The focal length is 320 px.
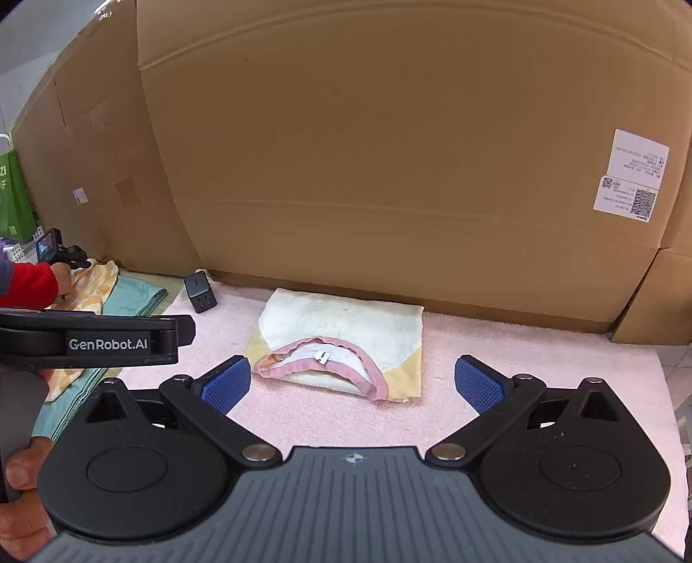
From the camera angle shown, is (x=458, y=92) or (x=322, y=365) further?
(x=322, y=365)

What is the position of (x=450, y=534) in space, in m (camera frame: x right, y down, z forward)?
(0.015, 0.038, 0.037)

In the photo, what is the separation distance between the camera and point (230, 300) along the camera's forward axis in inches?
19.50

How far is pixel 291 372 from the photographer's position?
0.387m

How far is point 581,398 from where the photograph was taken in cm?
7.0

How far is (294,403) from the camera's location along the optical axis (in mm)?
378

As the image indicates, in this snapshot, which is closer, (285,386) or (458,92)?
(458,92)

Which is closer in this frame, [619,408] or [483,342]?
[619,408]

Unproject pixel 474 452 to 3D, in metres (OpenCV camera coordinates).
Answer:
(0.025, 0.034, 0.057)

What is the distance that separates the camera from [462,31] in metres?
0.185

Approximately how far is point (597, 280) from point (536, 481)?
0.351 m

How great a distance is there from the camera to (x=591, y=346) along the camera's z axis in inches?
13.73

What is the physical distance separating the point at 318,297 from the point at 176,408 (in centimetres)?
39.7

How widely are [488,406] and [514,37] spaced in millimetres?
261

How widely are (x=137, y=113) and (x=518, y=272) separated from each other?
547 mm

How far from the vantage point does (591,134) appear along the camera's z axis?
0.652 feet

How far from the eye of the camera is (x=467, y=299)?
39.3 cm

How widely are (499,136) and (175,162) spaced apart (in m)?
0.393

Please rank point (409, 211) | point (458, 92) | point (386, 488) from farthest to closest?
point (409, 211) > point (458, 92) > point (386, 488)

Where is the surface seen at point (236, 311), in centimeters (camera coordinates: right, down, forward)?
(-18.3, 3.6, 47.7)

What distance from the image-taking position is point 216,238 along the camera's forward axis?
441 mm

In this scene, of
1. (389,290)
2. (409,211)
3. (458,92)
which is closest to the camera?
(458,92)

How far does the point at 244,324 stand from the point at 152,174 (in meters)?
0.276
